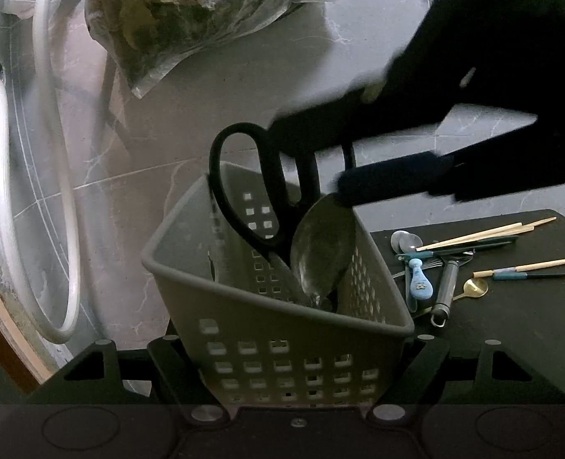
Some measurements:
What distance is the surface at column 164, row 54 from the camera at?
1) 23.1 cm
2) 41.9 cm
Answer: 1)
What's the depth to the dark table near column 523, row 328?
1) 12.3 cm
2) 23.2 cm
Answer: 2)
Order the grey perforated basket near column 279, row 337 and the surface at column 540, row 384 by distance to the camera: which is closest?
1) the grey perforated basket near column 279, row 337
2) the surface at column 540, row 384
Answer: 2)
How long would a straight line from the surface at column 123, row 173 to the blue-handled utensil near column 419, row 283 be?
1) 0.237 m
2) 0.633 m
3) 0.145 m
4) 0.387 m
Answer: 4)
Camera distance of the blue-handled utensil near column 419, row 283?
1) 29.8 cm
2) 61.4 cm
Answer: 1)
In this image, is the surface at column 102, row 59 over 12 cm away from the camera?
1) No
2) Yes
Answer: 2)
